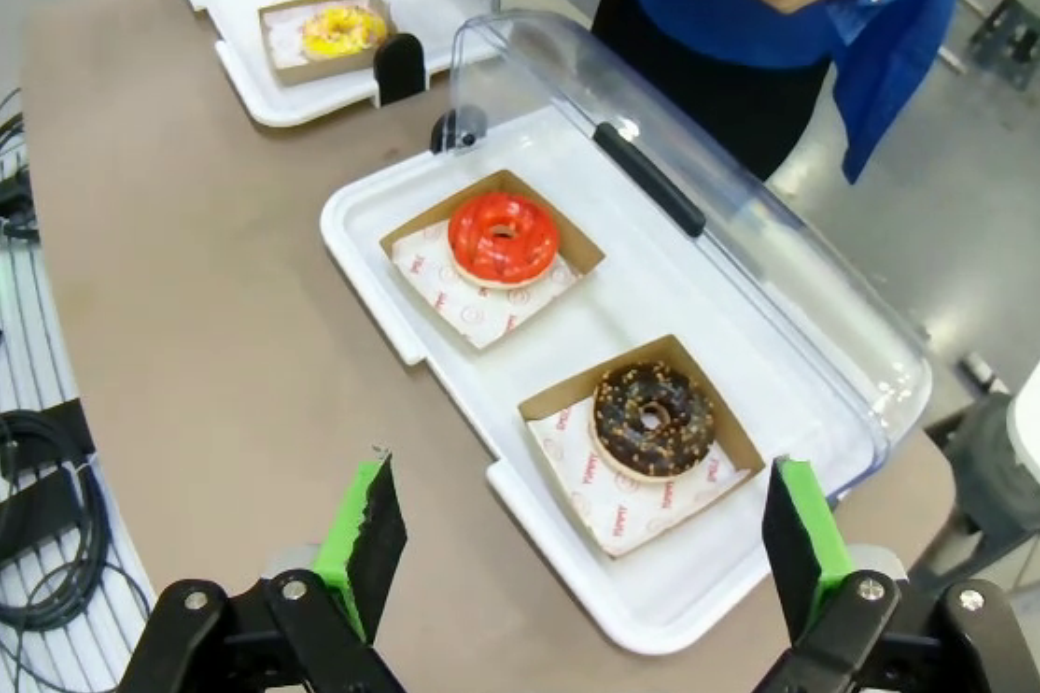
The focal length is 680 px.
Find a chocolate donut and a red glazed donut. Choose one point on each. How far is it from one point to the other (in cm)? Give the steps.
Chocolate donut: at (639, 391), depth: about 49.5 cm
Red glazed donut: at (503, 236), depth: about 55.5 cm
Gap in the image plane: about 16.0 cm
Depth gap = 55.5 - 49.5 = 6.0 cm
Straight-line distance = sqrt(gap in the image plane^2 + depth gap^2) = sqrt(16.0^2 + 6.0^2) = 17.1 cm
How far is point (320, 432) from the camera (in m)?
0.471
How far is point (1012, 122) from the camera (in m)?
2.619
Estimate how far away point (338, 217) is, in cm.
54.9
